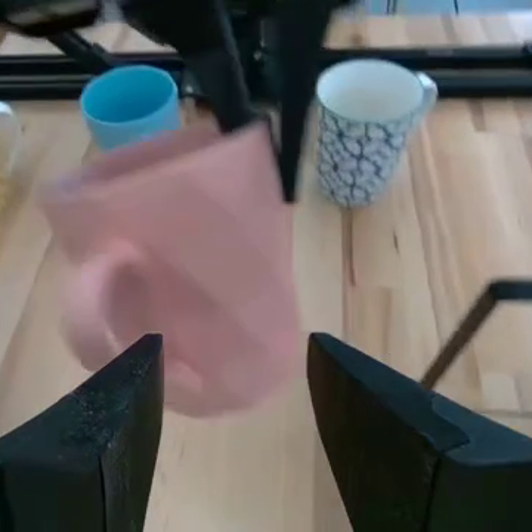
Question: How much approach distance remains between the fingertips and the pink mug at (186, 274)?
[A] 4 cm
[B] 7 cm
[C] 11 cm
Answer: [A]

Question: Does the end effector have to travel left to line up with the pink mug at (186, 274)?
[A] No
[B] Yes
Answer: [B]

